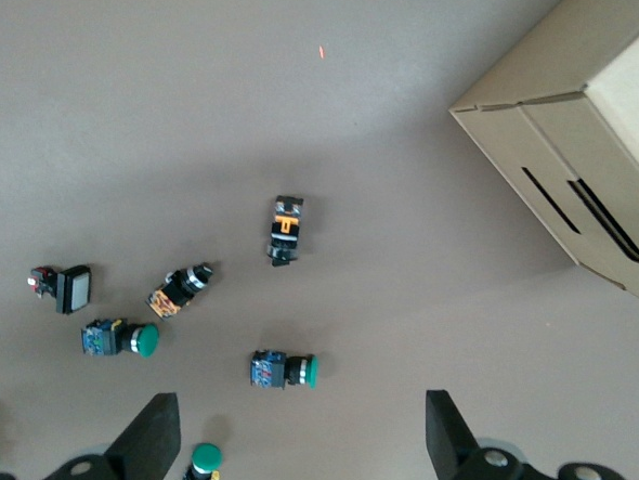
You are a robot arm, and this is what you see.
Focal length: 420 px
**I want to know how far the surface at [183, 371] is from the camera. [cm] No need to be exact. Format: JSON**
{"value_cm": 53}

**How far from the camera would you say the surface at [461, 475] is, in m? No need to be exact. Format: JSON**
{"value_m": 0.10}

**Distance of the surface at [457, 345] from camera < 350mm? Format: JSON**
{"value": false}

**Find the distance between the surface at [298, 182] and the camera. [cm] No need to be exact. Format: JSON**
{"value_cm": 47}

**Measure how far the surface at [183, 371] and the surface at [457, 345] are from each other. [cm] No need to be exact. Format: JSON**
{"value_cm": 35}

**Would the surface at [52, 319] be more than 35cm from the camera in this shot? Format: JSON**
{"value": true}

